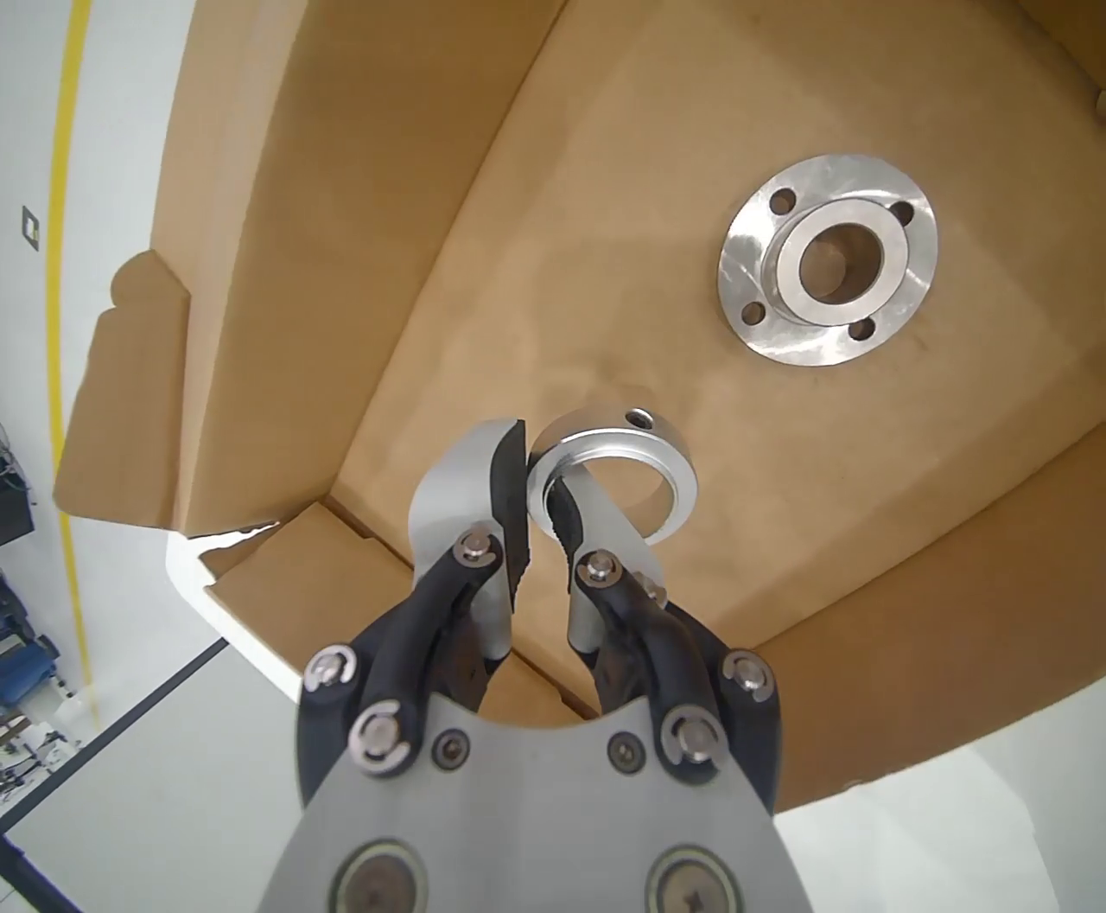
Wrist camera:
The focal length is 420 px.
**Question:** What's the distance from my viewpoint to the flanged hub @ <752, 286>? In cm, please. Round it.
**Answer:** 12

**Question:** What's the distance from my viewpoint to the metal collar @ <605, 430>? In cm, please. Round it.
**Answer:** 10

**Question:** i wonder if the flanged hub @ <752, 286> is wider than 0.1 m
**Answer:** Nope

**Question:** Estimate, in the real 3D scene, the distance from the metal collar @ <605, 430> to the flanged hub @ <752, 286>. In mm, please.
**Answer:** 65

